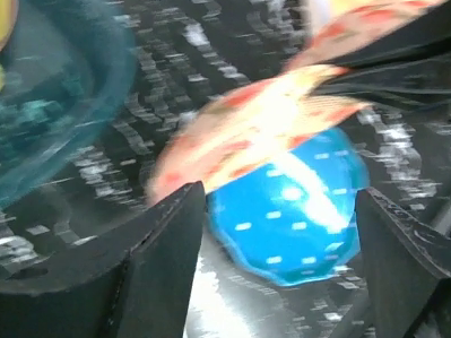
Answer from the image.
* **end effector approach offset of the blue plate at pixel (284, 219):** 170 mm
